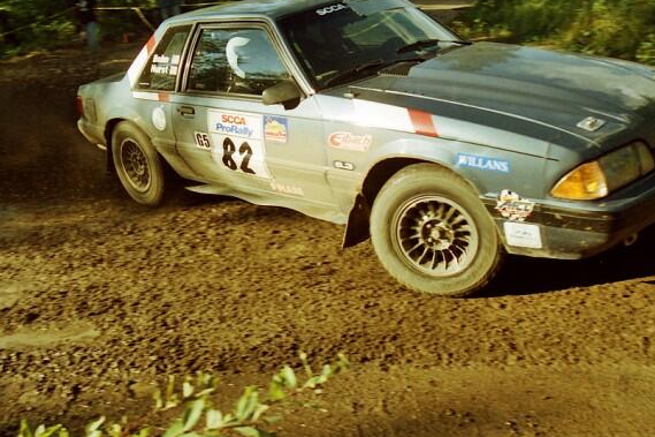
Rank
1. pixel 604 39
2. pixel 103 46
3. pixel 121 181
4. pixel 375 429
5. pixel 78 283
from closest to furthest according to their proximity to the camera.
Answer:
pixel 375 429
pixel 78 283
pixel 121 181
pixel 604 39
pixel 103 46

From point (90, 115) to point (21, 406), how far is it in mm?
3504

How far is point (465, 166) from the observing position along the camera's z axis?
13.0 feet

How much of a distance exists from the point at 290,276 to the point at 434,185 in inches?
51.7

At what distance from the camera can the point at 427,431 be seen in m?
3.25

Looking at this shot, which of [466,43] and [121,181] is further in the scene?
[121,181]

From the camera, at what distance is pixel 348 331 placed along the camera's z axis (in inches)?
164

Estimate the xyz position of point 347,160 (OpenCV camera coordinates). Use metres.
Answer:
(0.12, -0.36, 4.51)

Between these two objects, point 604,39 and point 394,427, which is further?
point 604,39

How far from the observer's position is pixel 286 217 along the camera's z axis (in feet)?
19.6

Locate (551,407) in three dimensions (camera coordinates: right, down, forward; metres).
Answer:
(1.03, 0.86, 3.33)

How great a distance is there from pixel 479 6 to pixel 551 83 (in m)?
8.98

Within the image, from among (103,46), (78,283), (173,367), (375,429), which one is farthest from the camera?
(103,46)

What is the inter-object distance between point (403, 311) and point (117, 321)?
1788 mm

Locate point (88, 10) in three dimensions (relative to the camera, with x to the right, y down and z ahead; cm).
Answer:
(-481, -416, 1460)

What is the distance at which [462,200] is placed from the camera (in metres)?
4.08

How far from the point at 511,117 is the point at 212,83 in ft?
7.62

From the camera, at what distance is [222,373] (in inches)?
153

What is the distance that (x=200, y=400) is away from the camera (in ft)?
6.76

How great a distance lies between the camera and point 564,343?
384 cm

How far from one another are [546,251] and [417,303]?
33.5 inches

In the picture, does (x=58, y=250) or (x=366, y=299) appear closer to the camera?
(x=366, y=299)

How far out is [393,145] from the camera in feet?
13.9
